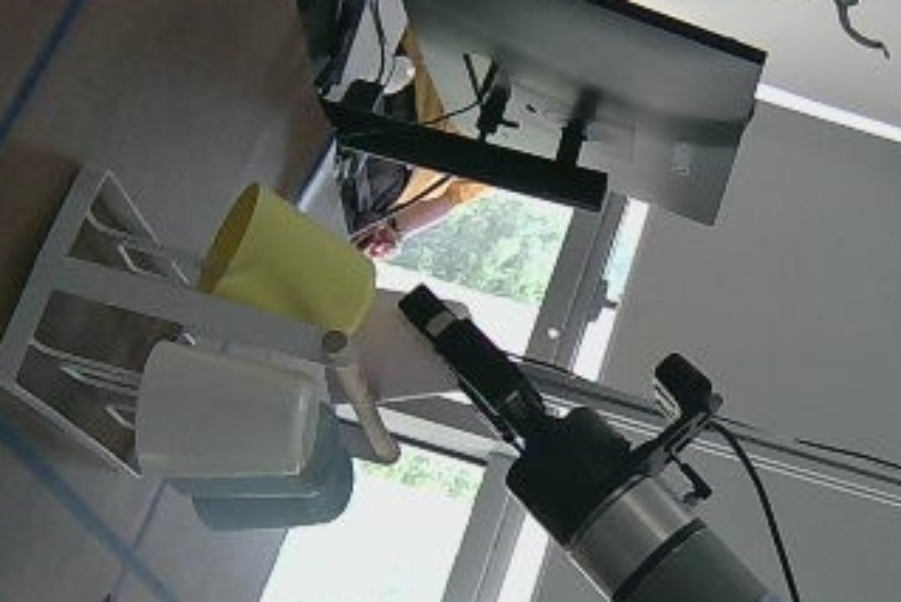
**Tell me the actual length of the yellow cup. (Unit: centimeters) Digits only.**
9.1

**How about the yellow cup, does it exceed 9 cm across? (yes/no)**
no

